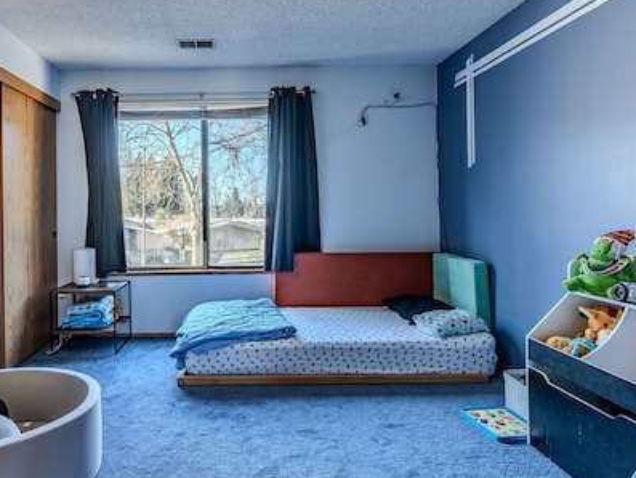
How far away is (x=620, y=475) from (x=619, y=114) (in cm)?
150

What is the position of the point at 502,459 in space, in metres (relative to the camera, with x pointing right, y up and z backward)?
(0.79, -0.97, -2.36)

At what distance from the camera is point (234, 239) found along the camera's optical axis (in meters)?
4.32

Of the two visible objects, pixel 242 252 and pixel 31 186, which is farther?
pixel 242 252

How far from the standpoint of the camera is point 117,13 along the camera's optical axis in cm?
281

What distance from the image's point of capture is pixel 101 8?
8.93 feet

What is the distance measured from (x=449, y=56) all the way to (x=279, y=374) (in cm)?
289

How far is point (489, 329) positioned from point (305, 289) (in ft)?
4.65

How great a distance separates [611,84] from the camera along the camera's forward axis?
8.02ft

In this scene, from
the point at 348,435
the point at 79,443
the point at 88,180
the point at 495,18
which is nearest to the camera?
the point at 79,443

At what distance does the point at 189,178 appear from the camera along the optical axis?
4.19 m

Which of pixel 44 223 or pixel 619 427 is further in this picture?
pixel 44 223

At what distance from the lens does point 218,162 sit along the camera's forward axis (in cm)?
423

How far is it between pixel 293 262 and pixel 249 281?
16.9 inches

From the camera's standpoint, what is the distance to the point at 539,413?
246 cm

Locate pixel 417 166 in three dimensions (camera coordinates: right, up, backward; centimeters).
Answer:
(84, 65, -445)

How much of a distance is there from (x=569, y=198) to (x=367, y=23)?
1.65 meters

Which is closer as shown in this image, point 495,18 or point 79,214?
point 495,18

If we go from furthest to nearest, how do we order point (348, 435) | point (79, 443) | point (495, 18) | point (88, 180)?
point (88, 180), point (495, 18), point (348, 435), point (79, 443)

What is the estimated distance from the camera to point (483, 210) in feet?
12.1

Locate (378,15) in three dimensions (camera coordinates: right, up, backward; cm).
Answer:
(37, 144, -317)

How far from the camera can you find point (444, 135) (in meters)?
4.30

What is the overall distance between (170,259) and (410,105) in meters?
2.53
